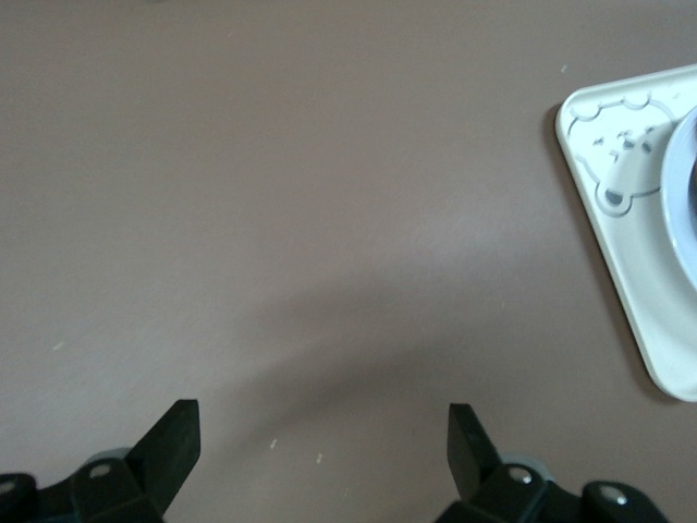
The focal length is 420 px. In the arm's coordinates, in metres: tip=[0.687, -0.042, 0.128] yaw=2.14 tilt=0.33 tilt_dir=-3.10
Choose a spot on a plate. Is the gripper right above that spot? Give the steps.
Plate: pixel (681, 151)
Where the gripper would land: (306, 394)
Error right in the picture ≈ 0.296 m
Error up in the picture ≈ 0.180 m
Picture right, in the arm's axes = (cos(yaw), sin(yaw)) = (cos(2.14), sin(2.14)) = (-0.539, 0.842)
Picture up, in the arm's axes = (-sin(yaw), cos(yaw)) = (-0.842, -0.539)
Move = error right × picture right + error up × picture up = 0.296 × (-0.539, 0.842) + 0.180 × (-0.842, -0.539) = (-0.311, 0.152) m
Target = tip + move = (0.687, -0.042) + (-0.311, 0.152) = (0.376, 0.110) m
Distance to move = √((-0.311)² + 0.152²) = 0.346 m
Lined up (within 0.02 m)? 0.346 ≥ 0.02, so no
